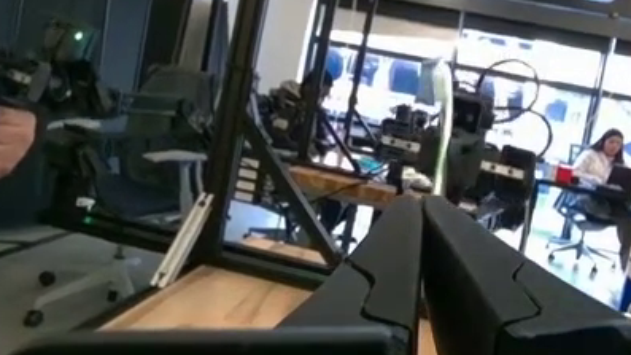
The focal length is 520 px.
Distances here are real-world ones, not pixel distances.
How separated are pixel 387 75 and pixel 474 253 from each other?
447.6cm

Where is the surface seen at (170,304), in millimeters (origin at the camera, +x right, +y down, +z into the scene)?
(-170, 150, 658)

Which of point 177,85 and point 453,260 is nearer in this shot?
point 453,260

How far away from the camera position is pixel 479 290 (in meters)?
0.068

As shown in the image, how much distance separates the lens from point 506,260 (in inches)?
2.91

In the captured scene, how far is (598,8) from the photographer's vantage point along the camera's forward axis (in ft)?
12.919

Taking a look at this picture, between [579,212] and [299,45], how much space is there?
2391 mm

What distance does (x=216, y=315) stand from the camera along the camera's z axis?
0.649 meters

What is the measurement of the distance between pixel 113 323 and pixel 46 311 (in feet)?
6.332

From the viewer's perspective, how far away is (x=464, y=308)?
0.075m

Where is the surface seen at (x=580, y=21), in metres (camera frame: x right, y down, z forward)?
(2.212, -1.294, 3.989)

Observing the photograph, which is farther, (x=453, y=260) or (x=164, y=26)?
(x=164, y=26)

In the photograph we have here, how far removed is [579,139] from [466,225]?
4.635 metres

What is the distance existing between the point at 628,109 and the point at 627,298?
13.886 ft

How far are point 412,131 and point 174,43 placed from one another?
10.888ft

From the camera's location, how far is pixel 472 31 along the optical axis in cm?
427.5

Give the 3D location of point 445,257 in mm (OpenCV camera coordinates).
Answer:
(21, 13, 84)

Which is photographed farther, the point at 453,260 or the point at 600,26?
the point at 600,26

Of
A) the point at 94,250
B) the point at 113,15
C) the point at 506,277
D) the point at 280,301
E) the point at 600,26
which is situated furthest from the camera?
the point at 600,26

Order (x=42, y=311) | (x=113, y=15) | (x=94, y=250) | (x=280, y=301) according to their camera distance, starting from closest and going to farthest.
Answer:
(x=280, y=301)
(x=42, y=311)
(x=94, y=250)
(x=113, y=15)

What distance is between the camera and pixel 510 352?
0.192ft

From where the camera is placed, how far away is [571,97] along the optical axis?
410.5cm

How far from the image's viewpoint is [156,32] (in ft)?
12.016
